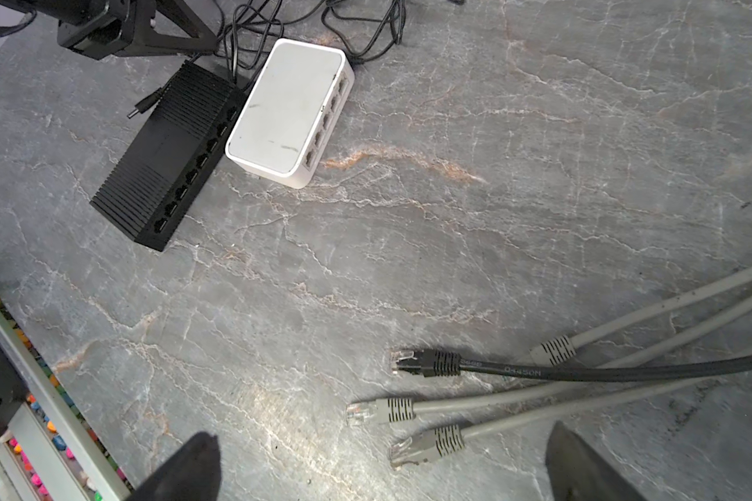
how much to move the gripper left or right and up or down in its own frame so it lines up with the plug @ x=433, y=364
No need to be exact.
right: 3 centimetres, down: 8 centimetres
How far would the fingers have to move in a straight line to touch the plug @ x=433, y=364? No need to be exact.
14 centimetres
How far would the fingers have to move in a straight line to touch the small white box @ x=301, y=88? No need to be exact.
27 centimetres
